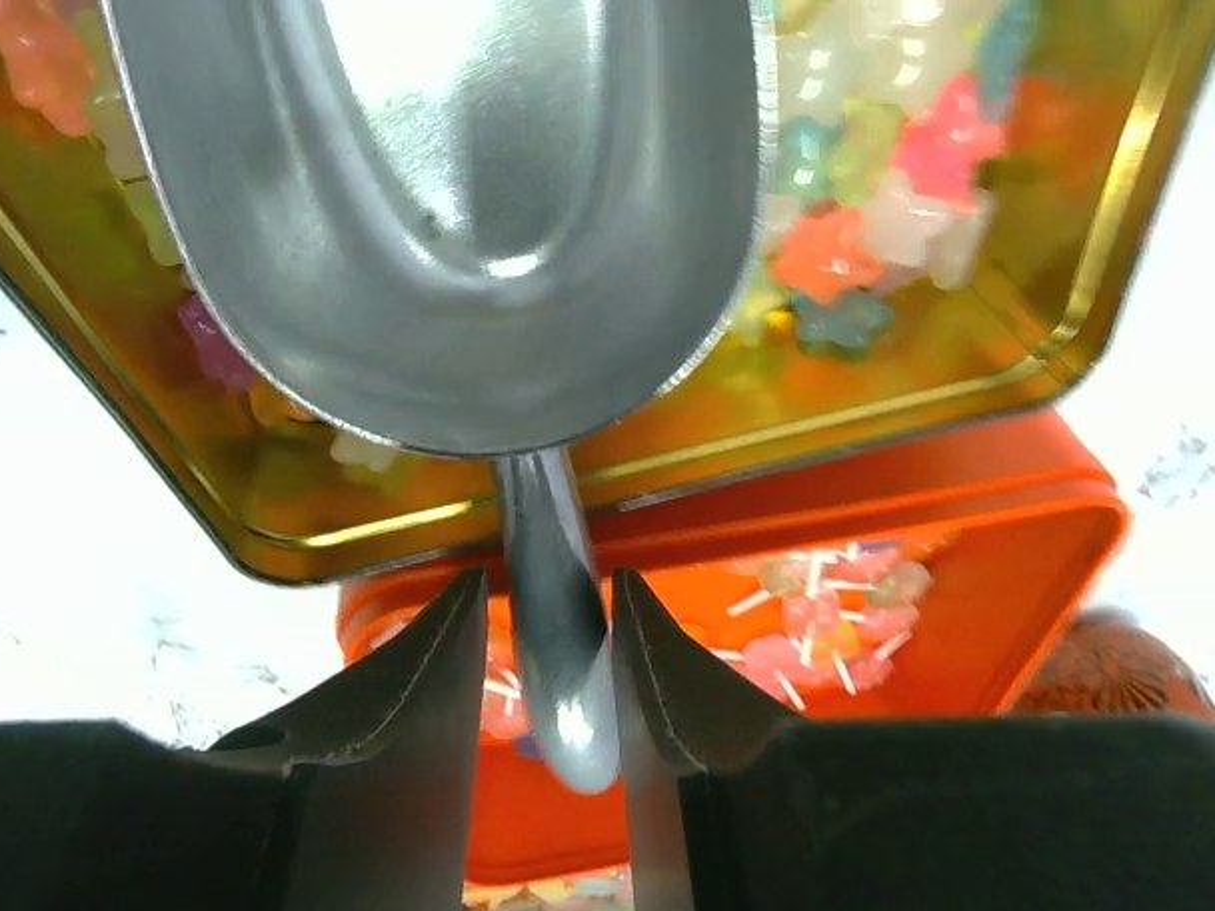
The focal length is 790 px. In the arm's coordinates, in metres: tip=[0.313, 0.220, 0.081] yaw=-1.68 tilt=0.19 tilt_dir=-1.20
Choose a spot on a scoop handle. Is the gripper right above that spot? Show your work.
Scoop handle: at (556, 600)
Spot straight below the gripper: (549, 587)
Gap right in the image ≈ 0.000 m
Gap up in the image ≈ 0.007 m
Image right, in the arm's axes = (cos(yaw), sin(yaw)) = (cos(-1.68), sin(-1.68)) = (-0.109, -0.994)
Image up, in the arm's axes = (-sin(yaw), cos(yaw)) = (0.994, -0.109)
Move = gap right × image right + gap up × image up = 0.000 × (-0.109, -0.994) + 0.007 × (0.994, -0.109) = (0.007, -0.001) m
Goal = tip + move = (0.313, 0.220) + (0.007, -0.001) = (0.320, 0.219) m
Length of the move = √(0.007² + (-0.001)²) = 0.007 m
Lined up (within 0.02 m)? 0.007 < 0.02, so yes
